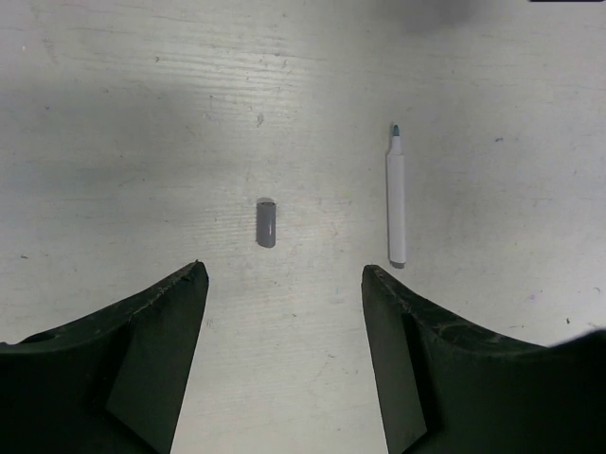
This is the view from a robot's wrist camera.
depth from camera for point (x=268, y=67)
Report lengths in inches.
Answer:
9.2 in
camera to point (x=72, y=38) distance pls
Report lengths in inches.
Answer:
7.9 in
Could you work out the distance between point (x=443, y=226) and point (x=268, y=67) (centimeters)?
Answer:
18.8 cm
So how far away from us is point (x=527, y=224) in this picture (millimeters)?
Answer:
335 mm
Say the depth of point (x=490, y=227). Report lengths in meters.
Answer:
0.324 m
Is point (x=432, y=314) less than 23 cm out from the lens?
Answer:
yes
